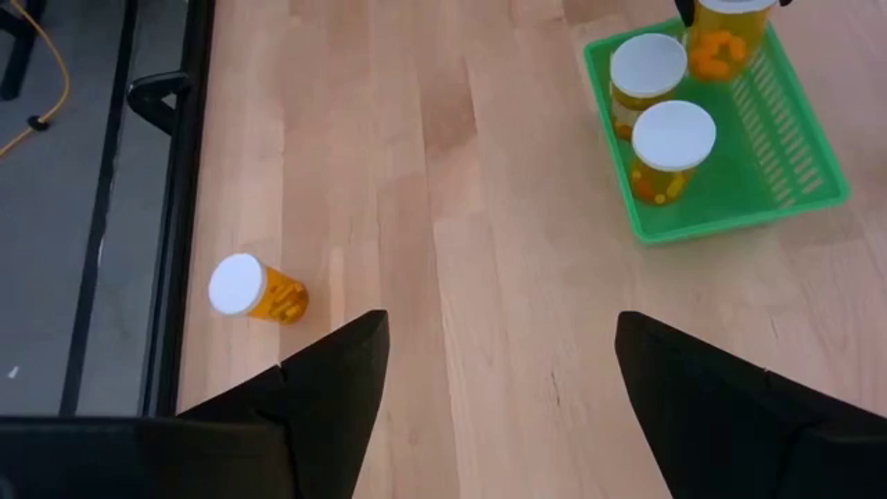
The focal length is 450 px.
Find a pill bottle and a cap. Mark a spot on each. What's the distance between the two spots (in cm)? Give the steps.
Pill bottle: pixel (675, 130), depth ≈ 27.0 cm
Cap: pixel (239, 277), depth ≈ 32.2 cm
Difference across the image ≈ 30.2 cm
Depth difference = 32.2 - 27.0 = 5.2 cm
Distance = √(difference across the image² + depth difference²) = √(30.2² + 5.2²) = 30.6 cm
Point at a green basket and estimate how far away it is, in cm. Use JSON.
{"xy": [768, 178], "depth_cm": 30.5}
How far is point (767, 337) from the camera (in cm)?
28.2
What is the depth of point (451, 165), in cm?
38.2
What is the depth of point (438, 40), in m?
0.430
